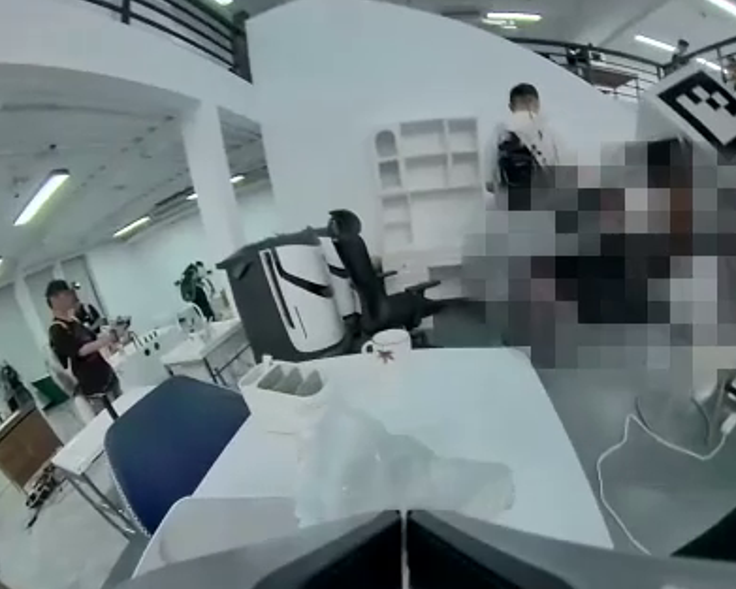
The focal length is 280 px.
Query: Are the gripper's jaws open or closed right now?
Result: Closed, or very nearly so.
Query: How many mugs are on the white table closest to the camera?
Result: Just one.
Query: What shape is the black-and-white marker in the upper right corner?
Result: It looks square, tilted at an angle.
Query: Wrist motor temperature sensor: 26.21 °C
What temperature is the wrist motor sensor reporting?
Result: The wrist motor sensor reads 26.21 °C.
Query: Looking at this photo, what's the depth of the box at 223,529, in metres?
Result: 0.26 m
